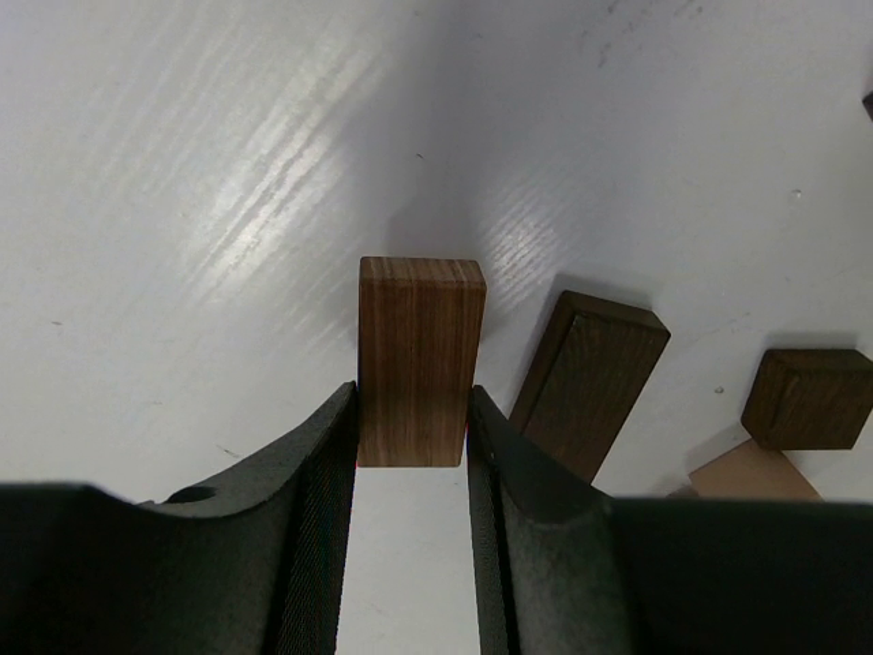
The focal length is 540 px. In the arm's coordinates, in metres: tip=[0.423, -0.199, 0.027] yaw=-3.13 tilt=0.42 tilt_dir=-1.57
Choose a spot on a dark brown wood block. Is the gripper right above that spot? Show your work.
Dark brown wood block: pixel (423, 306)
Going straight down, the gripper lands at: (413, 394)
Error right in the picture ≈ 0.003 m
Error up in the picture ≈ 0.030 m
Picture right, in the arm's axes = (cos(yaw), sin(yaw)) = (cos(-3.13), sin(-3.13)) = (-1.000, -0.012)
Picture up, in the arm's axes = (-sin(yaw), cos(yaw)) = (0.012, -1.000)
Move = error right × picture right + error up × picture up = 0.003 × (-1.000, -0.012) + 0.030 × (0.012, -1.000) = (-0.003, -0.030) m
Goal = tip + move = (0.423, -0.199) + (-0.003, -0.030) = (0.420, -0.229) m
Length of the move = √((-0.003)² + (-0.030)²) = 0.030 m
Lined up (within 0.02 m)? 0.030 ≥ 0.02, so no
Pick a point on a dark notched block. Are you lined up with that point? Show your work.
Dark notched block: pixel (810, 399)
Going straight down, the gripper lands at: (413, 394)
Error right in the picture ≈ 0.117 m
Error up in the picture ≈ -0.004 m
Picture right, in the arm's axes = (cos(yaw), sin(yaw)) = (cos(-3.13), sin(-3.13)) = (-1.000, -0.012)
Picture up, in the arm's axes = (-sin(yaw), cos(yaw)) = (0.012, -1.000)
Move = error right × picture right + error up × picture up = 0.117 × (-1.000, -0.012) + (-0.004) × (0.012, -1.000) = (-0.117, 0.003) m
Goal = tip + move = (0.423, -0.199) + (-0.117, 0.003) = (0.306, -0.196) m
Length of the move = √((-0.117)² + 0.003²) = 0.117 m
Lined up (within 0.02 m)? 0.117 ≥ 0.02, so no
